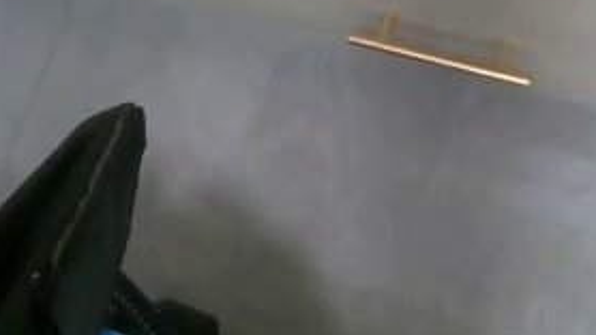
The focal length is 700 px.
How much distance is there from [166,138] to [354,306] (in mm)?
294

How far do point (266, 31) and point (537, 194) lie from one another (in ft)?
1.162

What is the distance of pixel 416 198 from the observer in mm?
737

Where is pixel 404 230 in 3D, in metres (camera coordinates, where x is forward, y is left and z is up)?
(0.738, -0.113, -0.067)

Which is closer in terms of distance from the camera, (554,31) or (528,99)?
(554,31)

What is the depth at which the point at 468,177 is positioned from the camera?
2.362ft

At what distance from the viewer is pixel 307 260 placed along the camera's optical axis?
762 mm

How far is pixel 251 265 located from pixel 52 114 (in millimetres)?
309

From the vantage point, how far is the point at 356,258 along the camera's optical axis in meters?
0.748

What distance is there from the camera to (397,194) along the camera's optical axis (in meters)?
0.744

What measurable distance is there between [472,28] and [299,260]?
339mm

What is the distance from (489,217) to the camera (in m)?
0.714

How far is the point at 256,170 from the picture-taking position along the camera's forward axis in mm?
800

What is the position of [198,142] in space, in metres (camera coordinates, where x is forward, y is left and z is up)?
(0.825, 0.113, 0.029)

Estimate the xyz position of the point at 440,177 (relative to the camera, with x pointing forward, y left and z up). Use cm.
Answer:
(73.1, -15.1, -1.0)

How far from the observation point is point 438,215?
729 millimetres

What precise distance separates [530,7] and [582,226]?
0.309 meters

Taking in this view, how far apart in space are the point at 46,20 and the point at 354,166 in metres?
0.436

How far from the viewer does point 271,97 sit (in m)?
0.809

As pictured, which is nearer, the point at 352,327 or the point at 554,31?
the point at 554,31
